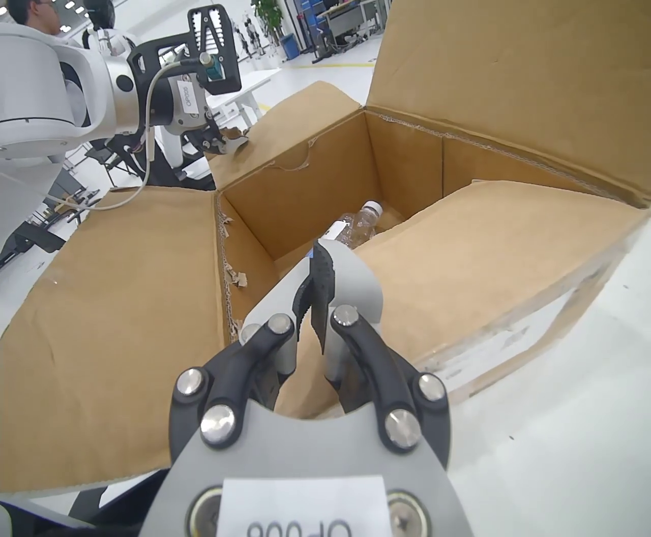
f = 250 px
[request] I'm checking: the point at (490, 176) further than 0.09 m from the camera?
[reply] Yes
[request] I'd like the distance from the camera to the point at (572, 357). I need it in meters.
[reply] Approximately 0.194 m
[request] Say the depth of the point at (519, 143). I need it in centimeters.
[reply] Approximately 17.5 cm
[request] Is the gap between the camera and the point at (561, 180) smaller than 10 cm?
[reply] No
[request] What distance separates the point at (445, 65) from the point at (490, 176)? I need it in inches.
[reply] Approximately 4.4 in
